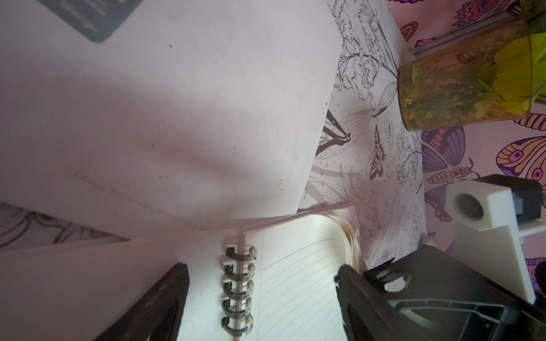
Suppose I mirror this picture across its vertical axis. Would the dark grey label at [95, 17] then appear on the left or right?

right

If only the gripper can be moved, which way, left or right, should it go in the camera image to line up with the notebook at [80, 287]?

left

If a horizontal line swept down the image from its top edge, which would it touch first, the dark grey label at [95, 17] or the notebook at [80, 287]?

the dark grey label

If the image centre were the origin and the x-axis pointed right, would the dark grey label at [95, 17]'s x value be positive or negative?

negative

